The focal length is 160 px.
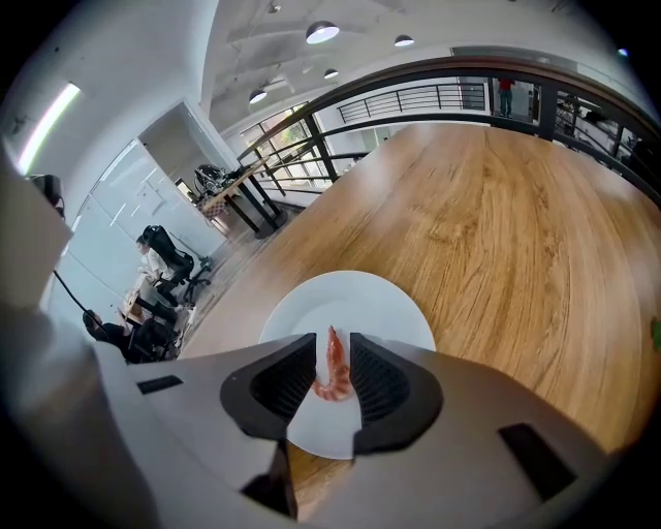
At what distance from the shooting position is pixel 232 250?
2.058 metres

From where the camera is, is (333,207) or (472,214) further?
(333,207)

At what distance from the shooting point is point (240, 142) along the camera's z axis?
11.966ft

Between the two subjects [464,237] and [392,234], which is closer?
[464,237]

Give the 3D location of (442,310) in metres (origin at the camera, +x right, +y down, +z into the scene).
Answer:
(0.091, 0.038, 0.107)

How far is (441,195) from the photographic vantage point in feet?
0.568

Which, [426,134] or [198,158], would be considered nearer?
[426,134]

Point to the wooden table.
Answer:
(496, 218)

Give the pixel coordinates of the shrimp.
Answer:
[335,379]

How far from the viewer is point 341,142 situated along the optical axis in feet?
17.959

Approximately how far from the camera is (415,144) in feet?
0.968

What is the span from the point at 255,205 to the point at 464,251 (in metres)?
1.861

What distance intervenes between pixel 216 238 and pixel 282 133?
489.4cm

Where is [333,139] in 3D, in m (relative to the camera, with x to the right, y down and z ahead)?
(0.134, -4.929, 5.295)

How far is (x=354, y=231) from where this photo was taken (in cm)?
20.3

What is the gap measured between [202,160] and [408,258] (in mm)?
5374

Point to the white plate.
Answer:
(377, 305)

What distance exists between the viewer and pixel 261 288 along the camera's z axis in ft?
0.722

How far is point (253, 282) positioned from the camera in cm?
23.8

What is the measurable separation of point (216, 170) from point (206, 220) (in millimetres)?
1092
